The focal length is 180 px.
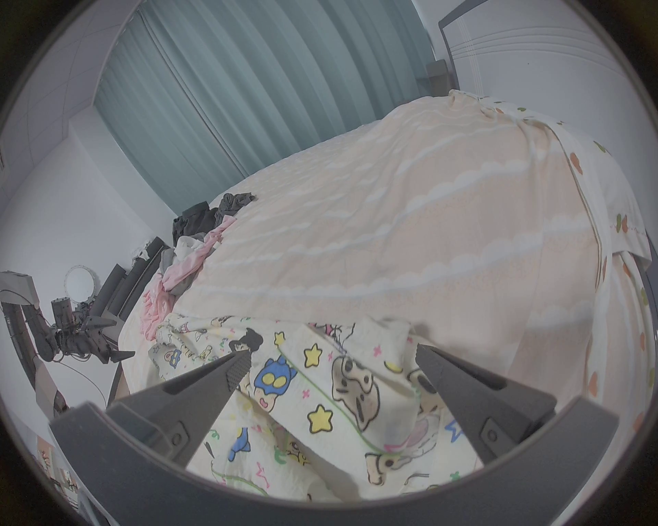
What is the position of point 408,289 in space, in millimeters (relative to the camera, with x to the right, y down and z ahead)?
(74, 24, 154)

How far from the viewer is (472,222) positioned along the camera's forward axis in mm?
124

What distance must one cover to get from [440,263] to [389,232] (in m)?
0.08

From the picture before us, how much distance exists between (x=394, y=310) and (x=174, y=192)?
2.77 meters

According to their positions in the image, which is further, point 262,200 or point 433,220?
point 262,200

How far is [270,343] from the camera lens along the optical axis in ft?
0.66

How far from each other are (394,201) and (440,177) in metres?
0.06

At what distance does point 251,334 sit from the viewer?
0.714ft

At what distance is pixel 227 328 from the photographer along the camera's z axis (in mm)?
234

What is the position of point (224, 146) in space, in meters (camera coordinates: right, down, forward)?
(-0.925, -1.042, 1.257)

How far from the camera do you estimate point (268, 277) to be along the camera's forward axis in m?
0.29

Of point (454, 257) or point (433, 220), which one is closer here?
point (454, 257)

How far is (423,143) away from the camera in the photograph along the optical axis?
7.58 inches

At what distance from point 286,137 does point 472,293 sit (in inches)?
59.50

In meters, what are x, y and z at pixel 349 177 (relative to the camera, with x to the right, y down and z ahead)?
(0.045, -0.189, 0.369)

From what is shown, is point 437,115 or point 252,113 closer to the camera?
point 437,115

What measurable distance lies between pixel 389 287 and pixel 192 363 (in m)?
0.32

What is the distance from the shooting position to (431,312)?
131 millimetres

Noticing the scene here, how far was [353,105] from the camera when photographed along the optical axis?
941mm

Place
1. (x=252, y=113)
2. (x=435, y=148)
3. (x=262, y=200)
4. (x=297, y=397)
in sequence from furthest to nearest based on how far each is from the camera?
(x=252, y=113) > (x=262, y=200) > (x=435, y=148) > (x=297, y=397)

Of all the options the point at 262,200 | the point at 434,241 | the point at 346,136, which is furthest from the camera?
the point at 346,136

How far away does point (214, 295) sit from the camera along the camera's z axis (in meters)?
0.34

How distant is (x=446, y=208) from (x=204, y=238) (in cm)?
69.9
